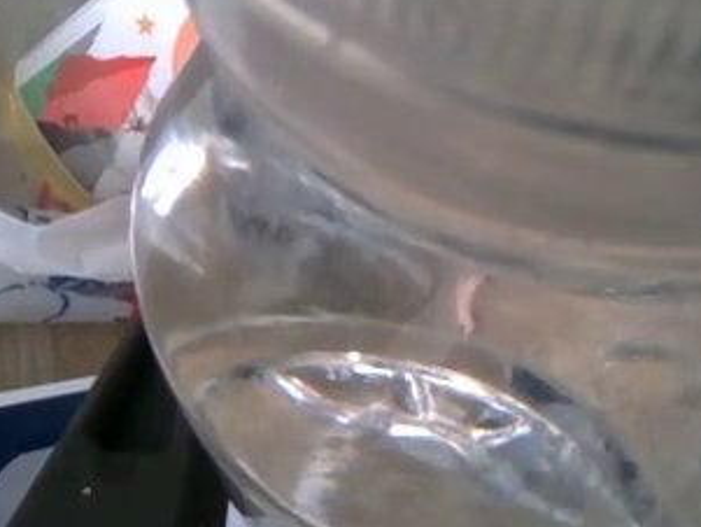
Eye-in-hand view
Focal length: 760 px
Query: the depth at the spot at [154, 61]? (in mm) Use a full sentence.
Result: In camera coordinates, the spot at [154, 61] has a depth of 215 mm.
Query: What's the as-the-crow-flies distance from the spot at [154, 61] to the spot at [36, 350]? (in mm) Use a full sentence.
Result: The real-world distance between the spot at [154, 61] and the spot at [36, 350] is approximately 93 mm.
Query: Could you tell me how far apart the spot at [168, 36] and the spot at [122, 110] really are? (in mm) Use a full sentence.
Result: Between the spot at [168, 36] and the spot at [122, 110], the distance is 29 mm.
